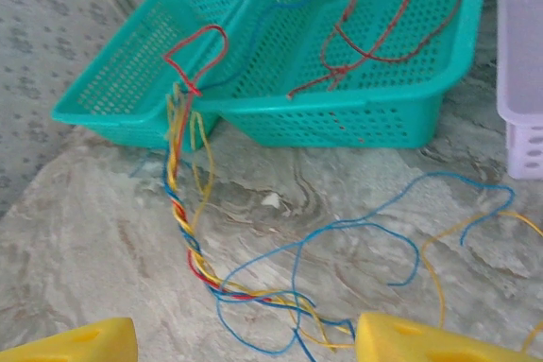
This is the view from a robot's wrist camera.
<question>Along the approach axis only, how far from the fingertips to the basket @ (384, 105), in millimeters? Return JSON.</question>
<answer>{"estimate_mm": 219}</answer>
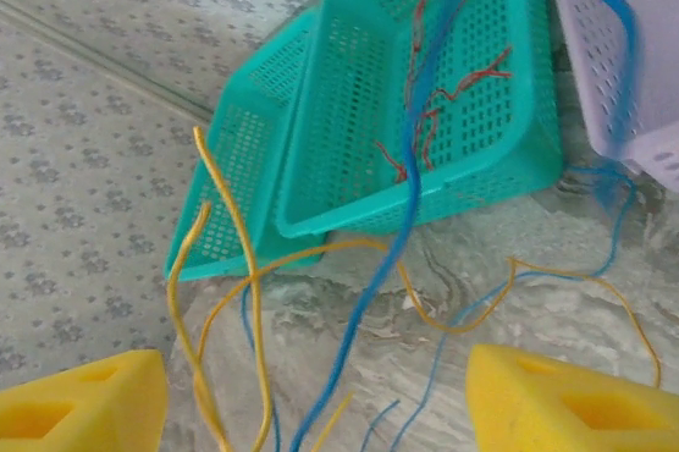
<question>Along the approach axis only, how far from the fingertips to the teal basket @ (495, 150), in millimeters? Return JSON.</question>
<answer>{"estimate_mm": 189}</answer>
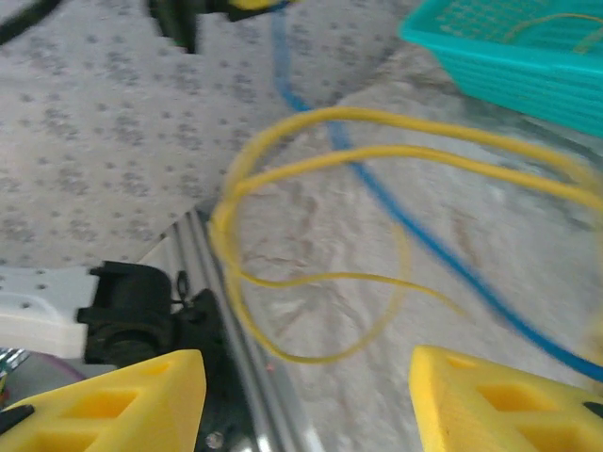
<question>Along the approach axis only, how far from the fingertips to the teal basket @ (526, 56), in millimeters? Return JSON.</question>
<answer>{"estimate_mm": 218}</answer>
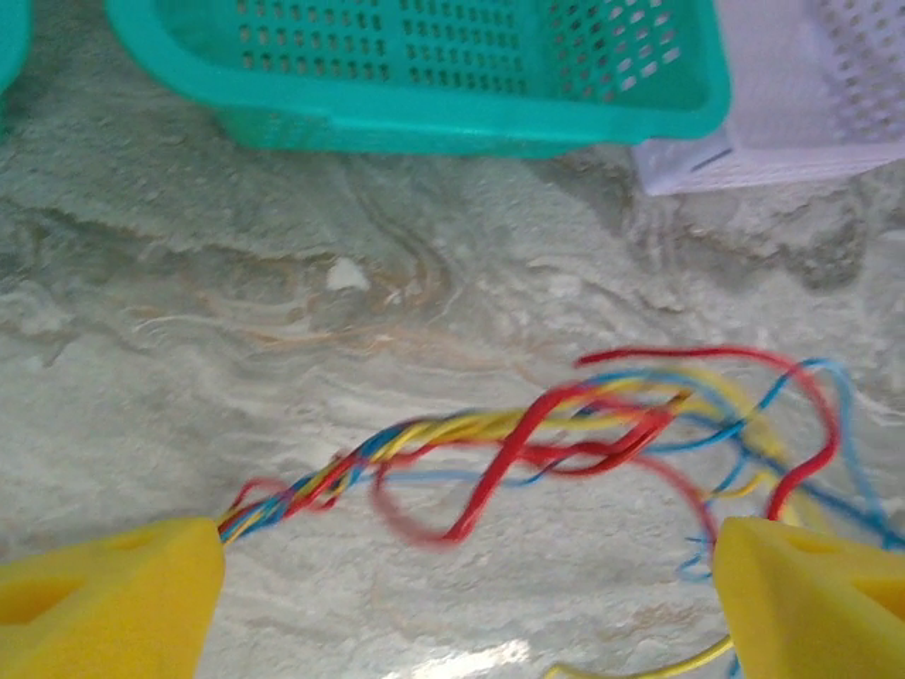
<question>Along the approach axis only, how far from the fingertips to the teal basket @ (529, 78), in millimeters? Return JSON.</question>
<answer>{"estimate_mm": 317}</answer>
